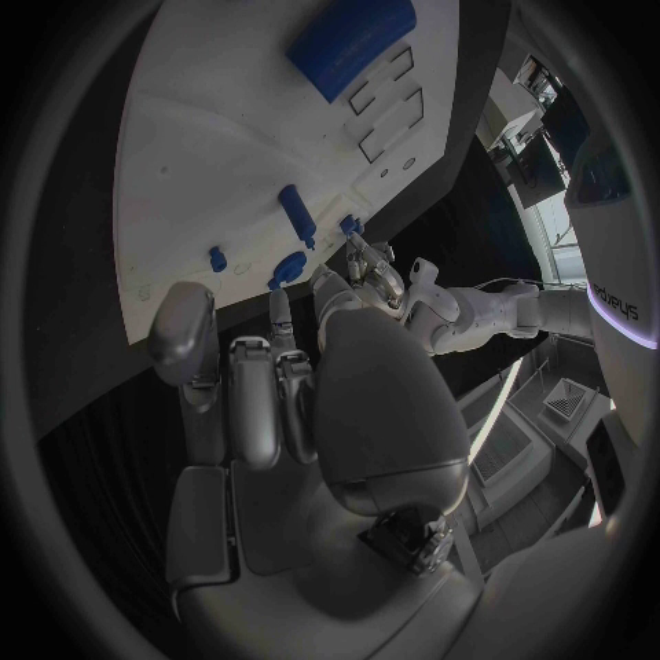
the point at 424,194 observed depth ... 414 mm
farther target (the point at 259,190, the point at 462,157) ... the point at 462,157
the point at 267,150 or the point at 314,173 farther away ... the point at 314,173
the point at 406,215 camera distance ... 496 mm
depth reading for the point at 437,165 ... 289 mm
the point at 267,150 to the point at 437,165 dist ... 385 mm
